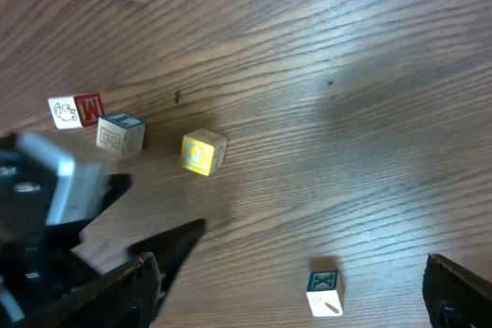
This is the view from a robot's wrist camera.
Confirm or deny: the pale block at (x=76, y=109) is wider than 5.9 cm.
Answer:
Nope
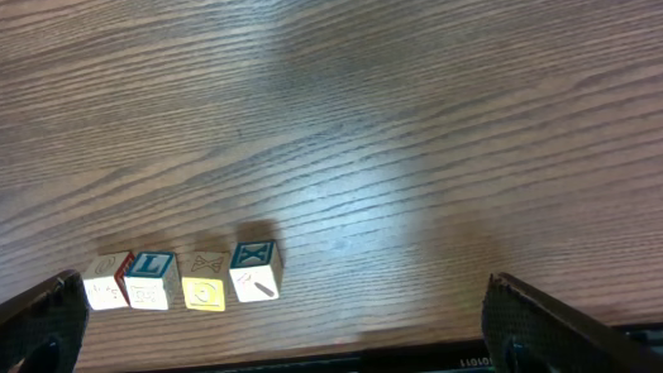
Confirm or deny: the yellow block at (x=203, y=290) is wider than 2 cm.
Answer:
Yep
